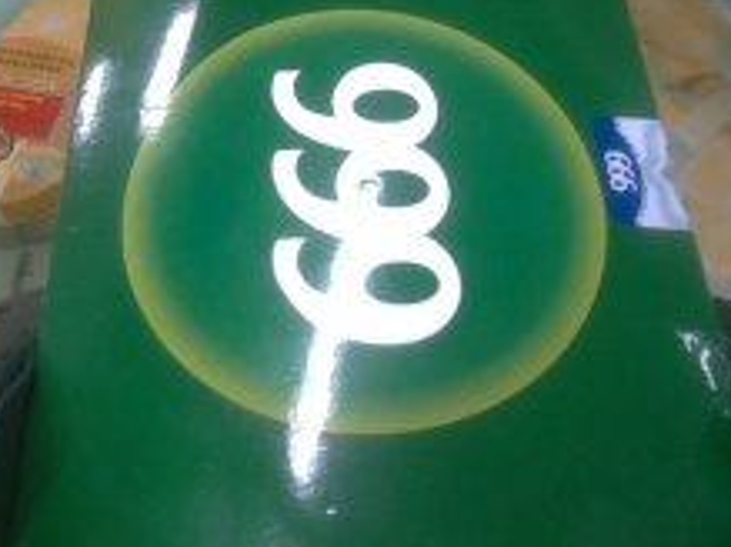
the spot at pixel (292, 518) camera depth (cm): 6.6
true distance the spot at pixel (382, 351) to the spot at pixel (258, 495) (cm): 1.9
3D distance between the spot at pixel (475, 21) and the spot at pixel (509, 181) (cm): 2.3
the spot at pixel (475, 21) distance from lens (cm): 9.1
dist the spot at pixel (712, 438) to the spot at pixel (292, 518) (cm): 4.1
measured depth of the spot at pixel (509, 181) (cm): 8.2
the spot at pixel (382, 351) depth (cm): 7.4
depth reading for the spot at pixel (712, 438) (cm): 7.3
